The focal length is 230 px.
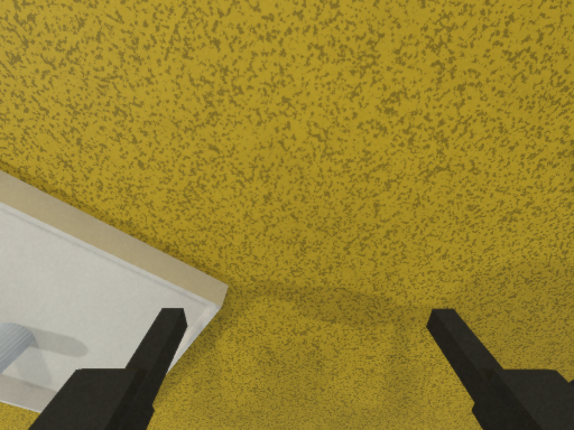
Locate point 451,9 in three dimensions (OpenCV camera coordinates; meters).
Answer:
(0.056, -0.070, 0.080)

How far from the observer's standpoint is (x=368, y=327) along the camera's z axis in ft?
0.498

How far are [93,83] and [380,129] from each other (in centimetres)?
11.5

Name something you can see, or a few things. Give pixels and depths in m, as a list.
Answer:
- tray (83, 292): 0.136 m

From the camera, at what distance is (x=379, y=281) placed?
0.441 feet

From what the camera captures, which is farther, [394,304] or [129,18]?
[394,304]

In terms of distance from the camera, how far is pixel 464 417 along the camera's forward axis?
0.202 metres

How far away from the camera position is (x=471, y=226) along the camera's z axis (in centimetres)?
11.8

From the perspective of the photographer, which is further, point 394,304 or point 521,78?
point 394,304

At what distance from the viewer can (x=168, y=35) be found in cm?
8.4

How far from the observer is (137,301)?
13.9 cm

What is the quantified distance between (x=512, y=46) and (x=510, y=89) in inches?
0.57

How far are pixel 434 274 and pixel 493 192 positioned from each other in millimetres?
52

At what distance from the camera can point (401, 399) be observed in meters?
0.190

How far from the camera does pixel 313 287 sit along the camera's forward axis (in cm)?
13.7

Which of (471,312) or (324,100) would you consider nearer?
(324,100)

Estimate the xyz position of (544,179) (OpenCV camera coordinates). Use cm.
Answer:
(11.7, -1.6, 10.6)

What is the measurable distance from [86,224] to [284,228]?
0.094 m
